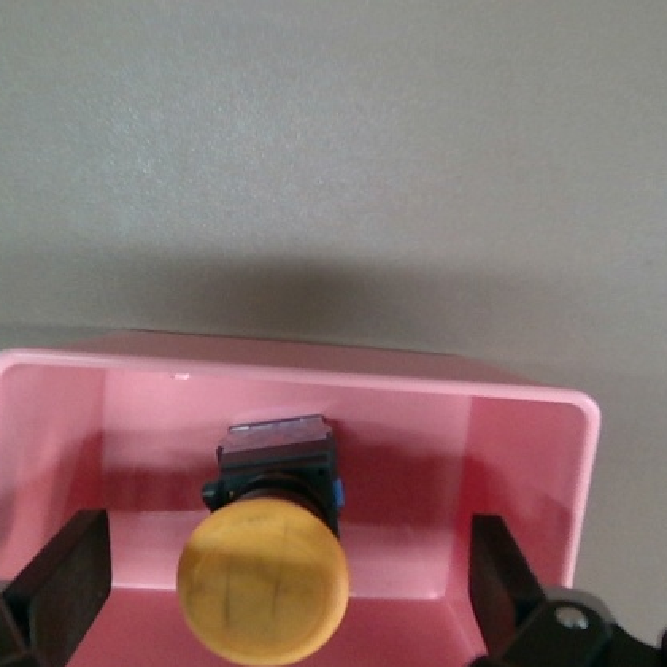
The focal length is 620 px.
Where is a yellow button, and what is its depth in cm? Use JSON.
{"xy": [262, 574], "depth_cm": 13.3}
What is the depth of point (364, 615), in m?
0.219
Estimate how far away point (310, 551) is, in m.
0.134
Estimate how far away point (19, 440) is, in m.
0.146
